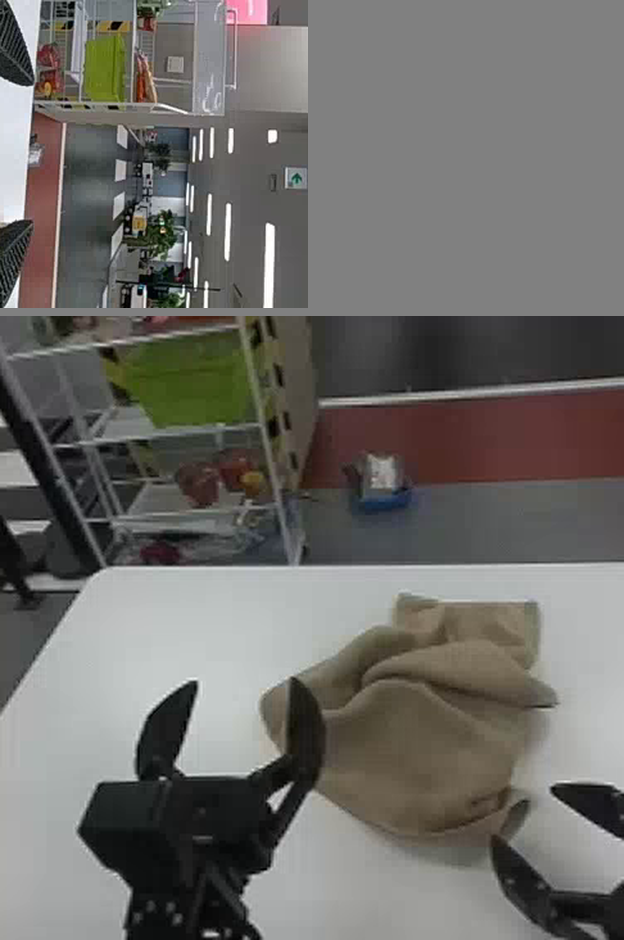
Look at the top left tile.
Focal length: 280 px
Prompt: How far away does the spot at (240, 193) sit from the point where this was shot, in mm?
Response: 5624 mm

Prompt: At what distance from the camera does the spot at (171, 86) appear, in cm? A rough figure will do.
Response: 212 cm

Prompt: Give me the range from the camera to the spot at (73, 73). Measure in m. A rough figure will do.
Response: 1.83 m

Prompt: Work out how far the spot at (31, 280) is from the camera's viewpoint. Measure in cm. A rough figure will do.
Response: 246 cm

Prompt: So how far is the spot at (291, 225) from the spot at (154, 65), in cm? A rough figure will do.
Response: 260 cm

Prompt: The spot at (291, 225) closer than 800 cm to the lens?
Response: yes

